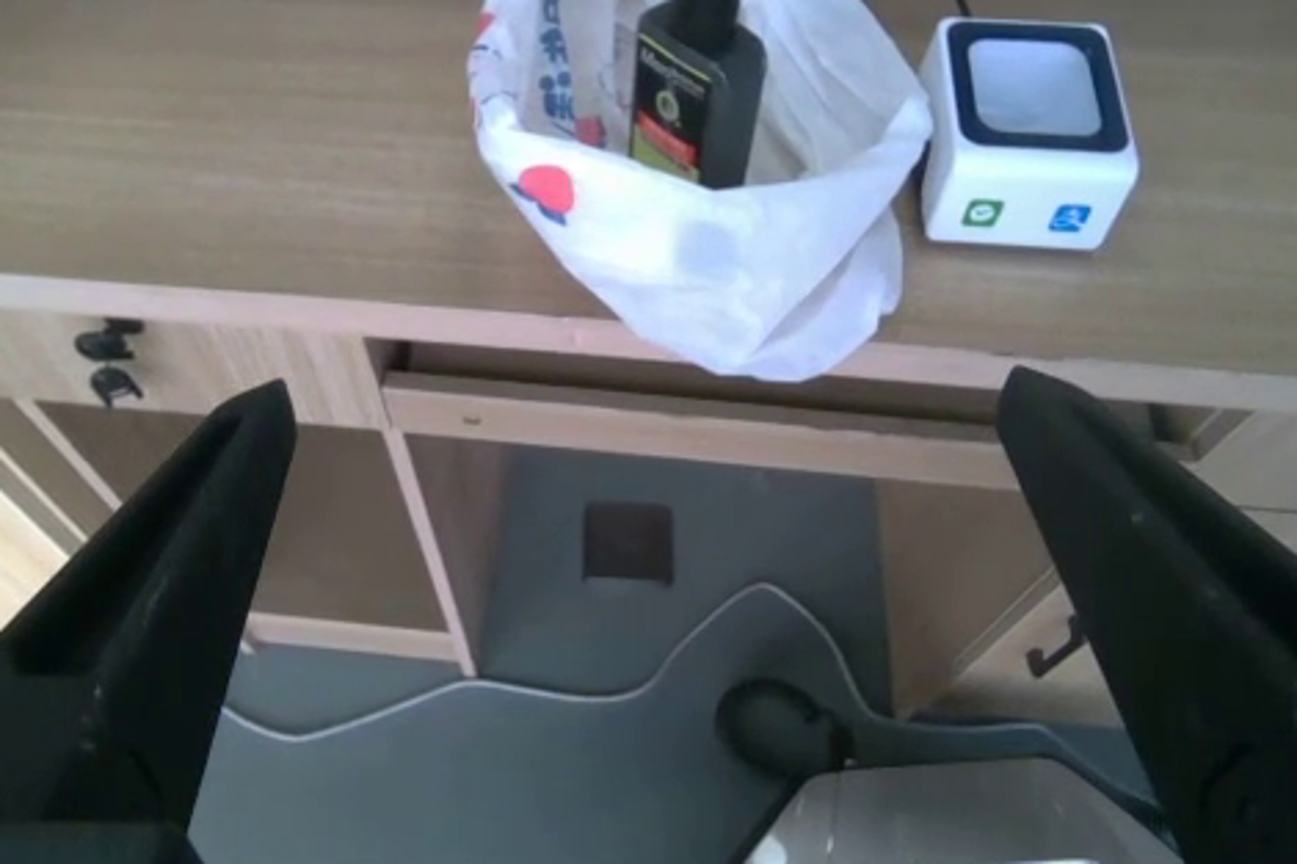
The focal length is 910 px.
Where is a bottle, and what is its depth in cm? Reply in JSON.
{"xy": [702, 53], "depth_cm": 42.6}
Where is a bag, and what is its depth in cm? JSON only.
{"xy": [743, 274], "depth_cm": 39.3}
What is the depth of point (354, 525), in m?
1.050
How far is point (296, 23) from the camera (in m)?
0.605
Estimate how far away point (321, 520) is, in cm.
105.3
